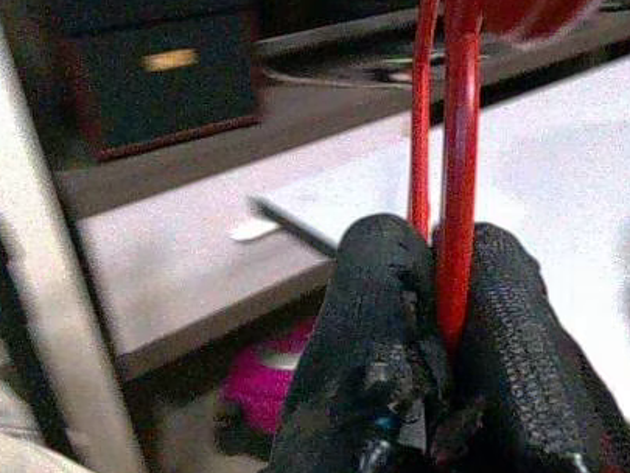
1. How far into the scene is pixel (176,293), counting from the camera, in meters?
0.891 m
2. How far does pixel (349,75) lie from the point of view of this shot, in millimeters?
1050 mm
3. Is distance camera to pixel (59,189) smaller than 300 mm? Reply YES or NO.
NO
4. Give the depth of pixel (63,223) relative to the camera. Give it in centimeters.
76.8 cm
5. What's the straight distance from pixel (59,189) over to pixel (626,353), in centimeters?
68.0 cm
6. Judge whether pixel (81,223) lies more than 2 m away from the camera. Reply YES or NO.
NO
